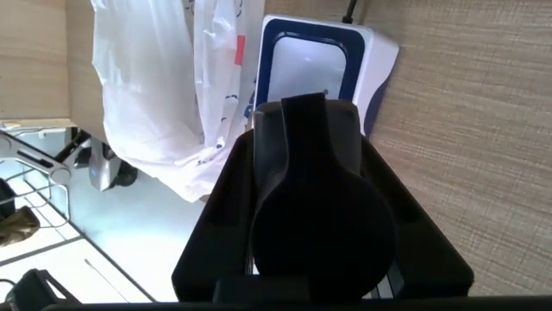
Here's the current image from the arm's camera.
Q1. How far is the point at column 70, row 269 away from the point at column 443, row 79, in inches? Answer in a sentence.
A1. The Euclidean distance from the point at column 70, row 269 to the point at column 443, row 79 measures 113.1 inches.

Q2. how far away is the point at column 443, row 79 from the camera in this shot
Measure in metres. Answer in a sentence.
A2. The distance between the lens and the point at column 443, row 79 is 0.215 metres.

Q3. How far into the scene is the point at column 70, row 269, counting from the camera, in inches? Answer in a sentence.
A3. The camera sees the point at column 70, row 269 at a depth of 88.8 inches.

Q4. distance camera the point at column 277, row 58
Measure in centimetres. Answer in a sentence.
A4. The point at column 277, row 58 is at a depth of 22.4 centimetres.

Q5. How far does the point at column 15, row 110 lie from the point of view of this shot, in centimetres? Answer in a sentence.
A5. From where the picture was taken, the point at column 15, row 110 is about 56.6 centimetres away.

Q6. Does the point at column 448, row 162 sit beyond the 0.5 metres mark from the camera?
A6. No.

